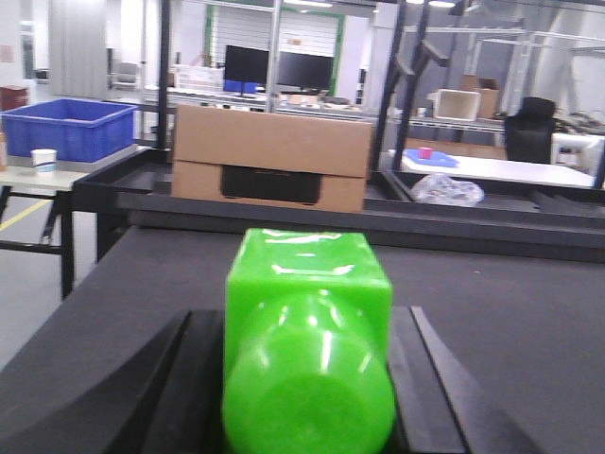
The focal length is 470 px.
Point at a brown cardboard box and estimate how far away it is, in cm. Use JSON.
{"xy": [269, 156], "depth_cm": 105.1}
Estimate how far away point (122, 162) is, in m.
1.637
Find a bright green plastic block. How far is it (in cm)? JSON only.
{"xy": [308, 279], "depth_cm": 8.9}
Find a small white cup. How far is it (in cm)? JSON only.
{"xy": [43, 158], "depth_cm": 144.1}
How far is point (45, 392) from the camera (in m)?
0.562
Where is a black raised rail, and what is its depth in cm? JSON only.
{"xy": [285, 213], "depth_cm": 106.1}
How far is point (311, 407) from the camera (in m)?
0.075
